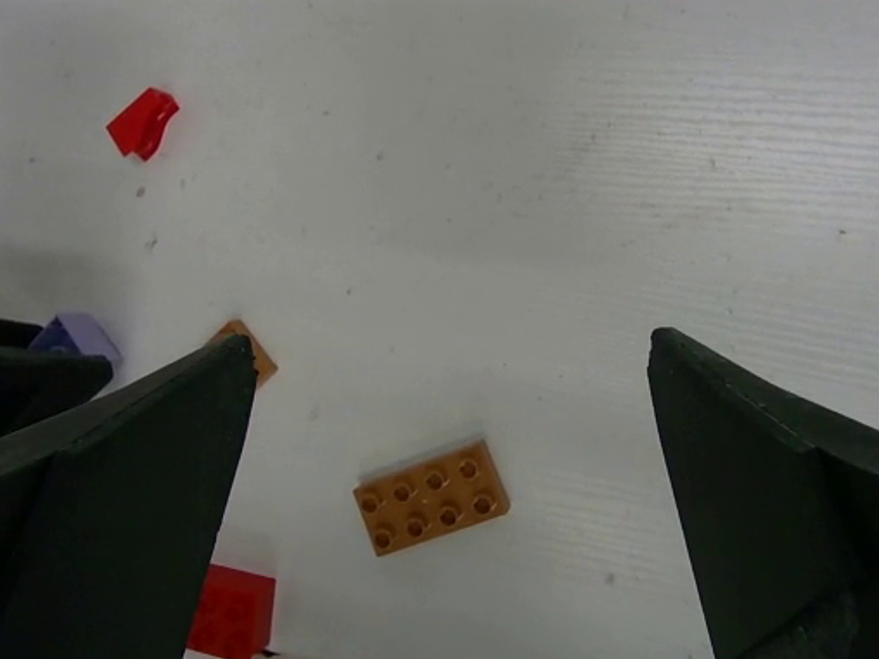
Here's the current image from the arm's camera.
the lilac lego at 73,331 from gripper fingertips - 26 cm
